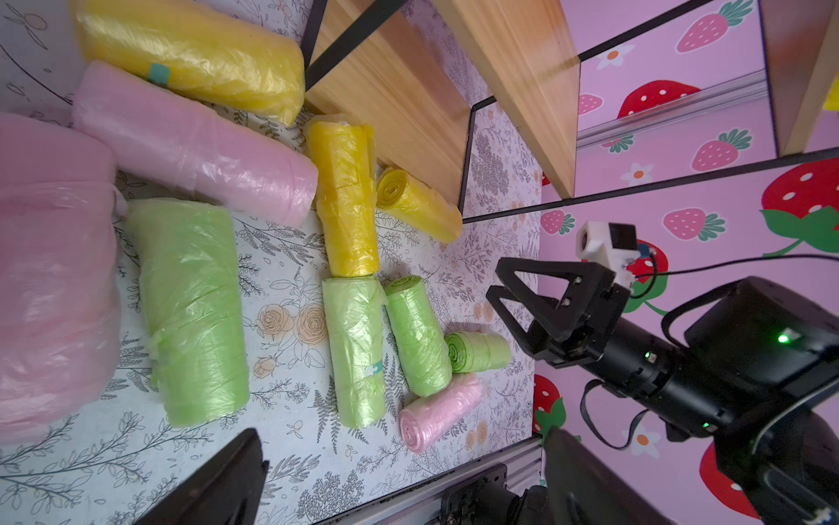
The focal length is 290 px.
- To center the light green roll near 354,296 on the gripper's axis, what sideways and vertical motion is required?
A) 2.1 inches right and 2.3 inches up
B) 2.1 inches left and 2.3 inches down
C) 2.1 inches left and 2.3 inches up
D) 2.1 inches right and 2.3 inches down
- B)
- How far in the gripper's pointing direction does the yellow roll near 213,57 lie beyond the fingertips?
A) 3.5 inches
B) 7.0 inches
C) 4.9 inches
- B)
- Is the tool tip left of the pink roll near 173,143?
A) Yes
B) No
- B)
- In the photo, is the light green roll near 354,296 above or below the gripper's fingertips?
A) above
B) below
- A)
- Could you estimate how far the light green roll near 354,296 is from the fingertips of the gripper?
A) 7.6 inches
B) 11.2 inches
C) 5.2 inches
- A)
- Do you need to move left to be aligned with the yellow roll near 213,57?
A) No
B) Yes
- B)
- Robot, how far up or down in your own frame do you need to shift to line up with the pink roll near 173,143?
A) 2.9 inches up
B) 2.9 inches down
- A)
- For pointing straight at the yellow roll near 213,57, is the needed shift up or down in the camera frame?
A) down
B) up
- B)
